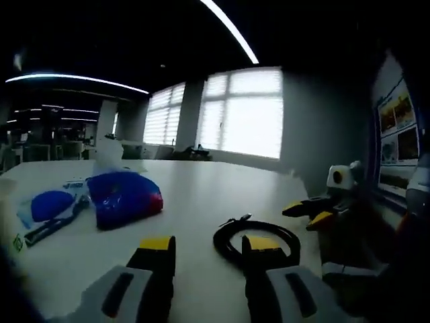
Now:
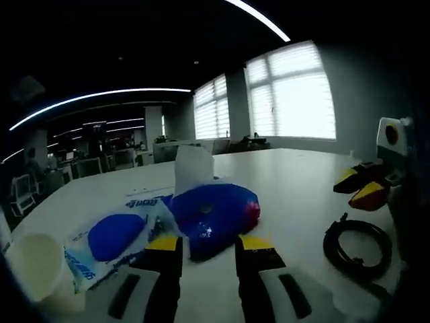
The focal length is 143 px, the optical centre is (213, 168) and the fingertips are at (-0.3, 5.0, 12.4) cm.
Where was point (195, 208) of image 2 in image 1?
[105, 188]
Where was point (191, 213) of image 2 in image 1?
[102, 191]
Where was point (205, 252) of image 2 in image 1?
[106, 221]
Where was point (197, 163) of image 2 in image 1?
[112, 152]
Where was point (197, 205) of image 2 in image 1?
[108, 186]
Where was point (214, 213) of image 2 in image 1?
[119, 193]
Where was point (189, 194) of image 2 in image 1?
[103, 176]
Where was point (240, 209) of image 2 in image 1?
[143, 196]
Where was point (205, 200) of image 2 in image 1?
[115, 183]
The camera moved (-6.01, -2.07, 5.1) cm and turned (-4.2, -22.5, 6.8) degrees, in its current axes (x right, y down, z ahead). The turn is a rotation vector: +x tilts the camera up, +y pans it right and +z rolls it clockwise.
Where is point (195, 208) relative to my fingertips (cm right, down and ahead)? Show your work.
In image 1: (105, 188)
Lens distortion: too large to triangulate
Estimated depth ≈ 17.8 cm
Right of the camera ≈ -2.4 cm
Down from the camera ≈ 5.1 cm
Offset = (right, down, depth) - fingertips = (-2.4, 5.1, 17.8) - (-0.3, 5.0, 12.4) = (-2.1, 0.1, 5.4) cm
Is that point where the fingertips would close? no
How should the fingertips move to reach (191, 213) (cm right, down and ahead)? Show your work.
In image 1: (102, 191)
Lens distortion: too large to triangulate
Estimated depth ≈ 17.4 cm
Right of the camera ≈ -2.8 cm
Down from the camera ≈ 5.7 cm
Offset = (right, down, depth) - fingertips = (-2.8, 5.7, 17.4) - (-0.3, 5.0, 12.4) = (-2.5, 0.7, 5.0) cm
Is that point where the fingertips would close? no
